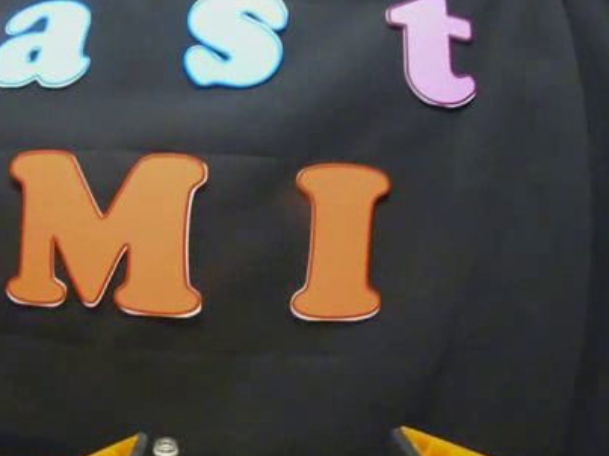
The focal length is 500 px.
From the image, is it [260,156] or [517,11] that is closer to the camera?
[260,156]

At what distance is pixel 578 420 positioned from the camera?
83.1 cm

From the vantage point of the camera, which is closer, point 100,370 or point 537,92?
point 100,370

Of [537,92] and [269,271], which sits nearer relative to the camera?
[269,271]

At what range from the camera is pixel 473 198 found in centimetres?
89.1

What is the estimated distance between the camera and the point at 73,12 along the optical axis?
0.782m

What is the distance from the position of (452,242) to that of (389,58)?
42.0 cm

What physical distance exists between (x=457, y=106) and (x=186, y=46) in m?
0.540

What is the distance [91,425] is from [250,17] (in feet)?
3.003

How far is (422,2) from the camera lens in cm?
91.6

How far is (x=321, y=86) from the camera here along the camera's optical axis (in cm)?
85.5

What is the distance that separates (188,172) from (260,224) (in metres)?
0.158

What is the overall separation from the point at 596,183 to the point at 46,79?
46.22 inches

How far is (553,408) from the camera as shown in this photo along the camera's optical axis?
88.7cm

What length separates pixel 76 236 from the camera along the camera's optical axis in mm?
754

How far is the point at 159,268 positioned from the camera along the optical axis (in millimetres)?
784

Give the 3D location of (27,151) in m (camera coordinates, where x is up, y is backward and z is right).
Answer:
(0.155, -0.750, -0.487)

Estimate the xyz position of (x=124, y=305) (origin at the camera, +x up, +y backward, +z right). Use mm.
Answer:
(-150, -771, -302)

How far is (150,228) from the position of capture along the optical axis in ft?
2.565

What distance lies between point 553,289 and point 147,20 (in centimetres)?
100.8

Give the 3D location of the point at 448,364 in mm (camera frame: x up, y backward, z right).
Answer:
(-291, -858, 275)
